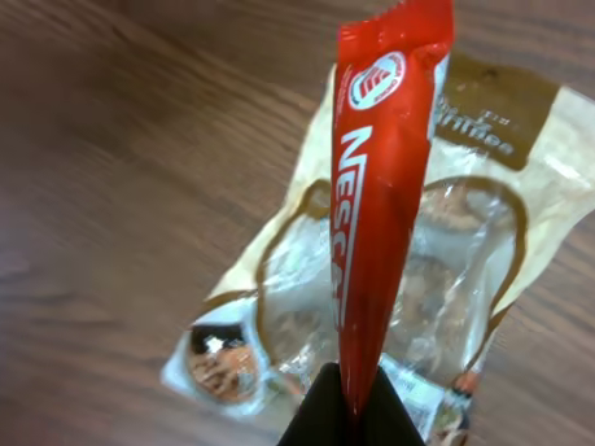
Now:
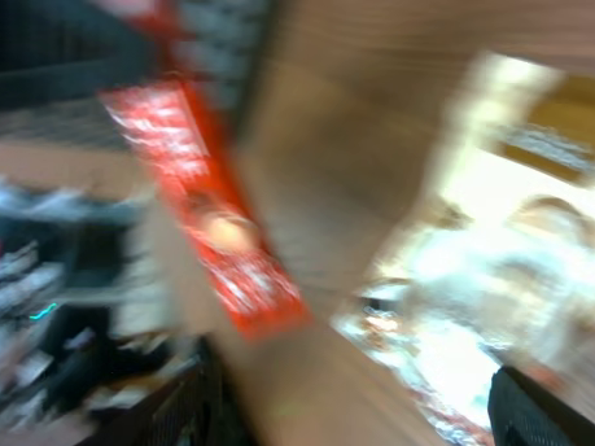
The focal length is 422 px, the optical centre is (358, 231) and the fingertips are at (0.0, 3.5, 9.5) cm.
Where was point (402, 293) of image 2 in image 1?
[249, 310]
